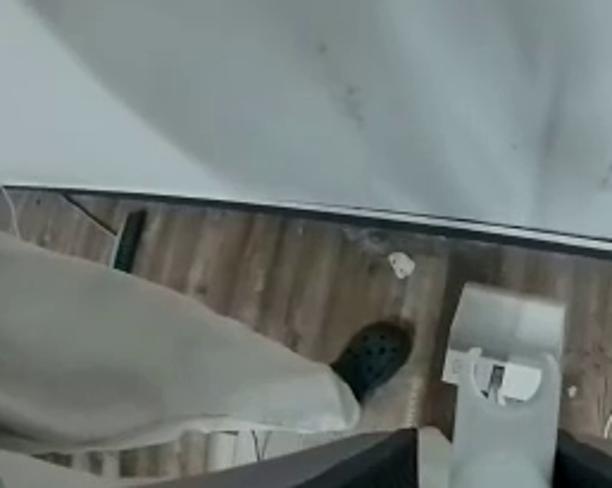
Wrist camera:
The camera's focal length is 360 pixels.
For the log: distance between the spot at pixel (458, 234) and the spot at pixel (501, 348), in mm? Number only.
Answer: 274
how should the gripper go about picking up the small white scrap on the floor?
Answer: come down slowly from above and pinch it gently, keeping clear of the person's foot.
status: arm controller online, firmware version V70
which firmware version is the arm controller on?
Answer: the arm controller is on firmware version V70.
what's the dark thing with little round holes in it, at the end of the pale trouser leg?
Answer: it looks like a dark clog-style shoe on someone's foot.
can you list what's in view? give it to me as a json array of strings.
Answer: ["wood-look floor", "white wall or panel", "pale trouser leg", "dark clog with holes", "small white scrap", "long dark object on the floor", "cable", "pale grey gripper part"]
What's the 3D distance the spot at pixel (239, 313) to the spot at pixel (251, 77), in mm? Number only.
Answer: 696
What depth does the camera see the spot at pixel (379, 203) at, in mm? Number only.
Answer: 759
